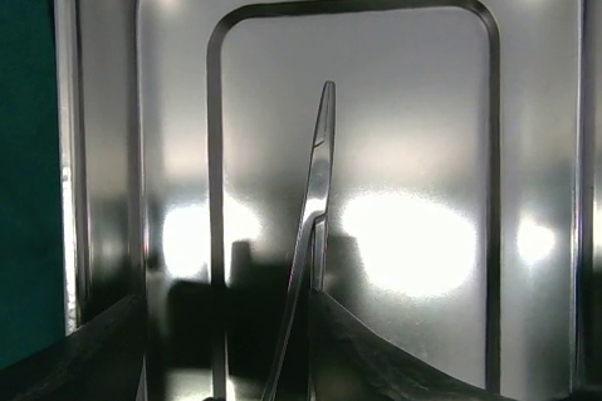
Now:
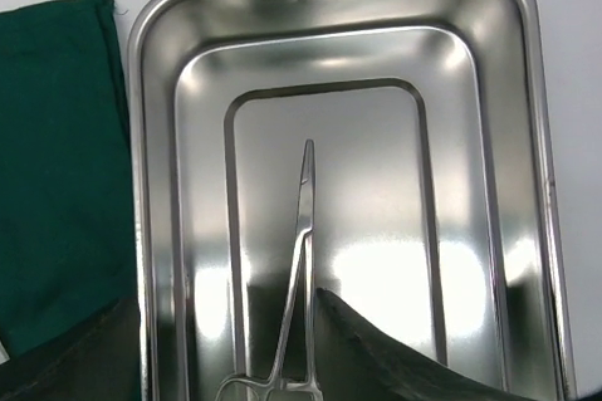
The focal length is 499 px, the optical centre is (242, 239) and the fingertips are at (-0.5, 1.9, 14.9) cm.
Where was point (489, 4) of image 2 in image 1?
out of view
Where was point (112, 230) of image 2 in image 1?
[39, 193]
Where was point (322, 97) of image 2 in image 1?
[352, 18]
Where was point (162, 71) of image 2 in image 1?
out of view
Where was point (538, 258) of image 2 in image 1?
out of view
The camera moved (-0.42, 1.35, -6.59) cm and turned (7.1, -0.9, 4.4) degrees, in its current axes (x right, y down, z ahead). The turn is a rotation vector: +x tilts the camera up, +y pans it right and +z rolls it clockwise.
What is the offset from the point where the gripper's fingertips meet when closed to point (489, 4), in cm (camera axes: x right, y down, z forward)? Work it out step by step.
In image 1: out of view, so can't triangulate
Depth by eye ~ 20.6 cm
Right of the camera ~ 10.4 cm
Down from the camera ~ -9.9 cm
Offset = (right, down, depth) - fingertips = (10.4, -9.9, 20.6) - (-0.5, 1.9, 14.9) = (10.9, -11.8, 5.7) cm
Is that point where the fingertips would close? no
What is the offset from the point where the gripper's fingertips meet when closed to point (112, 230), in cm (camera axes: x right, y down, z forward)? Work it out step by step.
In image 1: (39, 193)
Lens distortion: small
With the camera's turn undone = (39, 193) rotated by (-7.1, 0.9, -4.4) degrees = (48, 270)
Shift in x = 48 - 112 = -64 px
Pixels from centre = 48 - 242 = -194 px
Depth = (focal length * move right - pixels from centre * move ahead) / shift = (499 * (-0.42) - (-194) * (-6.59)) / (-64) = (-209.58 - 1278.46) / (-64) = -1488.04 / (-64) = 23.3 cm
Right of the camera = (x - centre x) * depth / focal length = (112 - 242) * 23.3 / 499 = -6.1 cm
Down from the camera = (y - centre y) * depth / focal length = (230 - 239) * 23.3 / 499 = -0.4 cm
Offset = (right, down, depth) - fingertips = (-6.1, -0.4, 23.3) - (-0.5, 1.9, 14.9) = (-5.6, -2.3, 8.4) cm
Is that point where the fingertips would close? no
